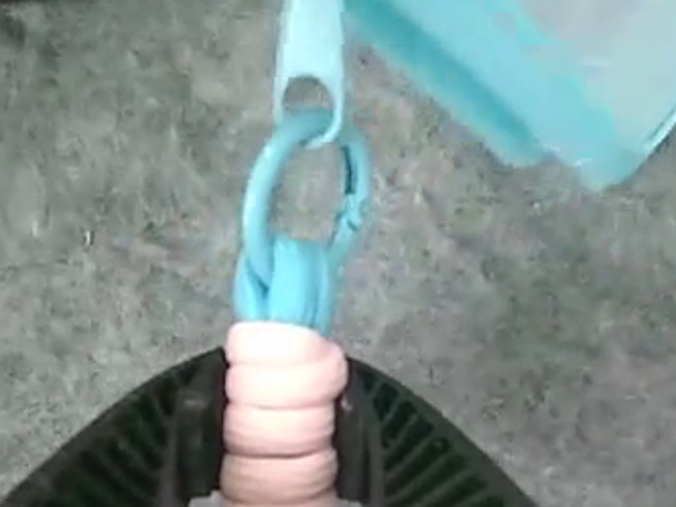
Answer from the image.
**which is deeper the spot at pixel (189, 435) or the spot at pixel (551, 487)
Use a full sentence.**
From the camera's viewpoint, the farther of the spot at pixel (189, 435) and the spot at pixel (551, 487) is the spot at pixel (551, 487).

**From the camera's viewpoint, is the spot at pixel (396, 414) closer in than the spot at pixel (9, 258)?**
Yes.

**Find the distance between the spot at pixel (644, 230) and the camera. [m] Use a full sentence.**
The estimated depth of the spot at pixel (644, 230) from the camera is 0.201 m.

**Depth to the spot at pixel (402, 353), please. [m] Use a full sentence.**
The spot at pixel (402, 353) appears at a camera distance of 0.201 m.

